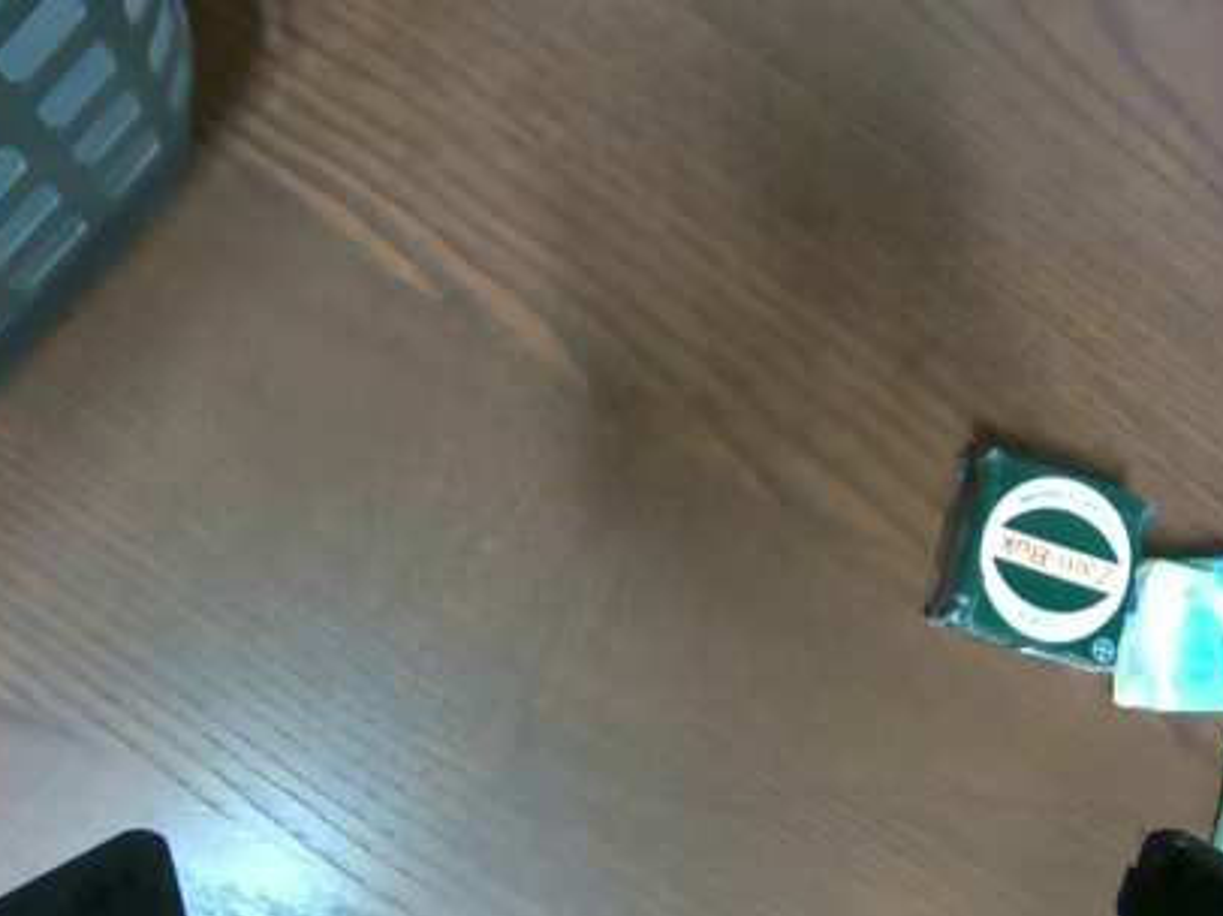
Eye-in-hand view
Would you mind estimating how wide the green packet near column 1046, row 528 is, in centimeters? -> That'd be about 6.4 cm.
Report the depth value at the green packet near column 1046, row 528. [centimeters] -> It's about 33.1 cm away.
